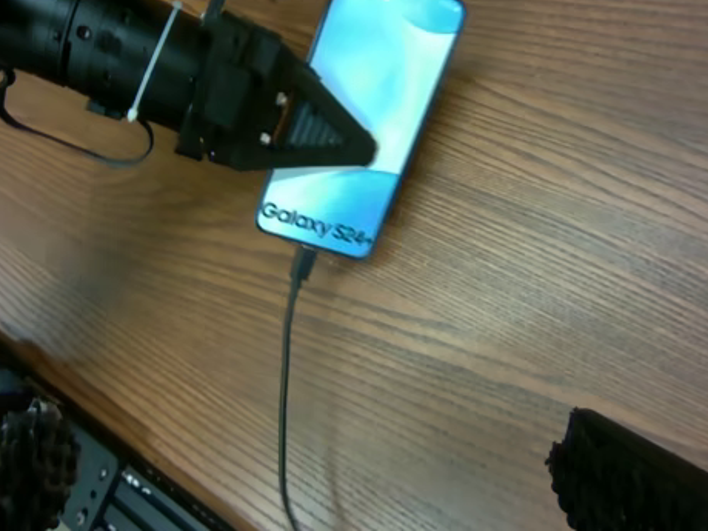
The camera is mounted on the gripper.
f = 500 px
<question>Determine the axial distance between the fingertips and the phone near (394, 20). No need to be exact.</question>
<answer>23 cm</answer>
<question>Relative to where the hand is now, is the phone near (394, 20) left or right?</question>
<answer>Right</answer>
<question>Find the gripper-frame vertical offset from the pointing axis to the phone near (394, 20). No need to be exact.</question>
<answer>Up: 7 cm</answer>
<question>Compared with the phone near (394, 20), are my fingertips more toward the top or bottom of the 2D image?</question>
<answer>Bottom</answer>
